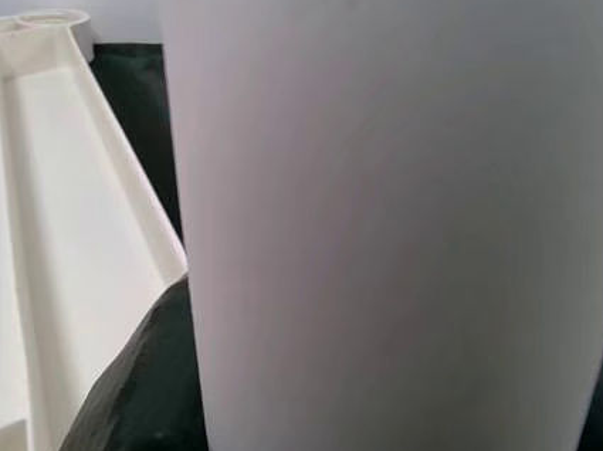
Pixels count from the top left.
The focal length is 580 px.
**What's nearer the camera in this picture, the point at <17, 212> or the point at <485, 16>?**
point at <485, 16>

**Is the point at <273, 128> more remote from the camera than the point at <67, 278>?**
No

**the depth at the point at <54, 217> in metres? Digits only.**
0.242

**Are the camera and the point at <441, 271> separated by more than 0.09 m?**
No

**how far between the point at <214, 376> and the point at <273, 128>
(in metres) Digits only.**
0.025

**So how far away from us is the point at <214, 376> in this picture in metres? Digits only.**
0.057

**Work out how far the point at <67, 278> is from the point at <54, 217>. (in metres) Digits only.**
0.043

